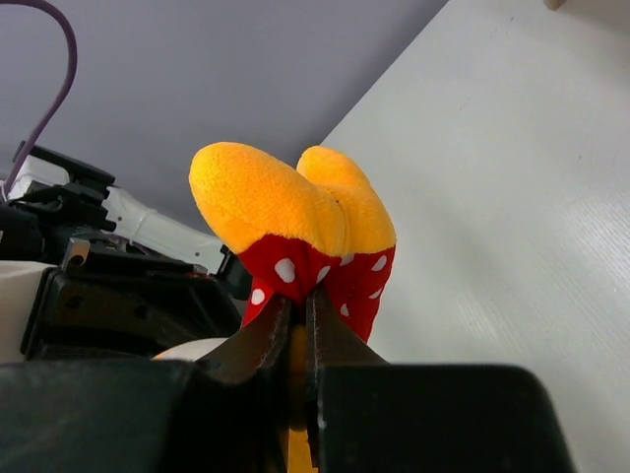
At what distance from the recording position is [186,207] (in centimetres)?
87.2

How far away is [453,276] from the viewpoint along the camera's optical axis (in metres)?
0.45

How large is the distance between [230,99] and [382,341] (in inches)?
19.78

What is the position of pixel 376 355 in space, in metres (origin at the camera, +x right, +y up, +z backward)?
(0.012, -0.024, -0.080)

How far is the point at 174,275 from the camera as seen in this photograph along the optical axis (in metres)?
0.24

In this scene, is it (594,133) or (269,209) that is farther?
(594,133)

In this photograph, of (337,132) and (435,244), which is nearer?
(435,244)

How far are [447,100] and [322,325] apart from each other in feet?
1.75

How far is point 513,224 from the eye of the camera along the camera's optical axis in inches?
16.34

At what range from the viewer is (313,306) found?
0.369ft

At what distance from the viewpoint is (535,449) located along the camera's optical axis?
29 millimetres

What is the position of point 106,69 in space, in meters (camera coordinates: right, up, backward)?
(-0.343, 0.277, -0.627)

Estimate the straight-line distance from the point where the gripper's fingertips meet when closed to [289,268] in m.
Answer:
0.03

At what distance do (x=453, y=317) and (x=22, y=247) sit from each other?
1.296 ft

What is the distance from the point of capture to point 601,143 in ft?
1.23

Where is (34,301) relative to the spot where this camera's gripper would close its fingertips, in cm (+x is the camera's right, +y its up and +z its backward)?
(-13.9, -1.2, -4.7)

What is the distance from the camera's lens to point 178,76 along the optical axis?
659 mm

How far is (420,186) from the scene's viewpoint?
1.748ft

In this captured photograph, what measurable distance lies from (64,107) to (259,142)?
13.45 inches

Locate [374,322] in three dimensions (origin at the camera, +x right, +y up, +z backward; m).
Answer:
(0.076, -0.110, -0.515)

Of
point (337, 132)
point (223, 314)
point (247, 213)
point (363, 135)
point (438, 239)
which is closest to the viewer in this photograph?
point (247, 213)

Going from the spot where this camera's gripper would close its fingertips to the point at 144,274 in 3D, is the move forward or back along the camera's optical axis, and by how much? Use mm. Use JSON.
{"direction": "forward", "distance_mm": 80}

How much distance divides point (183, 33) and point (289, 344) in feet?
2.16

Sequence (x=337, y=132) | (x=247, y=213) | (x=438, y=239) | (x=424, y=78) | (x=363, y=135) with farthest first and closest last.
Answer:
(x=337, y=132) → (x=363, y=135) → (x=424, y=78) → (x=438, y=239) → (x=247, y=213)

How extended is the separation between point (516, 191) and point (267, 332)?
1.347ft

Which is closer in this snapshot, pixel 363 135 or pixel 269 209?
pixel 269 209

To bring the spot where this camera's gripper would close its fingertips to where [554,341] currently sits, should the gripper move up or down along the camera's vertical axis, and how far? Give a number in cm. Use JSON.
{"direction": "down", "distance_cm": 7.3}
